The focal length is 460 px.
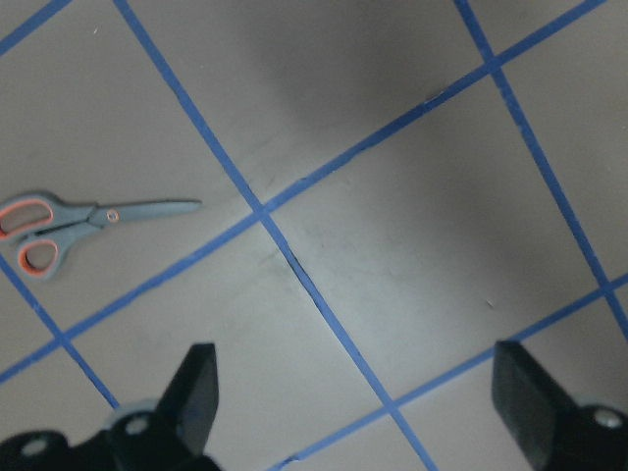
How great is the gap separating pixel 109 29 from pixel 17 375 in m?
0.355

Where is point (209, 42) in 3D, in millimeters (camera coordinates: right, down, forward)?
(-96, -163, 391)

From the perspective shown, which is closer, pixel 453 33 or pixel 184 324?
pixel 453 33

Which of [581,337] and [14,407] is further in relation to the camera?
[14,407]

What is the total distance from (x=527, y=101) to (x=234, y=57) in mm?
256

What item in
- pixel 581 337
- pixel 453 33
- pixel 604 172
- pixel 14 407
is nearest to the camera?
pixel 453 33

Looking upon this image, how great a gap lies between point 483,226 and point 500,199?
29 millimetres

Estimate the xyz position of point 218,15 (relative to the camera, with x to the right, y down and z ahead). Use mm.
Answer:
(-87, -184, 386)

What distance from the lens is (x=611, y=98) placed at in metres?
0.396

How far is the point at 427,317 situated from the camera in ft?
1.468

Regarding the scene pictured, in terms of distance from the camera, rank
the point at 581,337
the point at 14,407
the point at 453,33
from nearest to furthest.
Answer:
the point at 453,33 < the point at 581,337 < the point at 14,407

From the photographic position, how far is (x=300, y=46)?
0.390 m

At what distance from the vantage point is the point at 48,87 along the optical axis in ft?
1.316

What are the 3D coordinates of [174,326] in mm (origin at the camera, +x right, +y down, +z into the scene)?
(-146, 91, 454)

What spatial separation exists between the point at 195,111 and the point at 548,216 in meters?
0.332

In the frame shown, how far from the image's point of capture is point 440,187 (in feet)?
1.368

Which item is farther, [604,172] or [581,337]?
[581,337]

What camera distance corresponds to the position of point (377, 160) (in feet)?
1.352

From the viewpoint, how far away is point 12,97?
1.324 feet

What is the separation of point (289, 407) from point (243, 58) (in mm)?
342

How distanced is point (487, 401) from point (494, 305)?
10.6 centimetres

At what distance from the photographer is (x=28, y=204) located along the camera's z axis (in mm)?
424

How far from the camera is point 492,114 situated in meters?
0.401
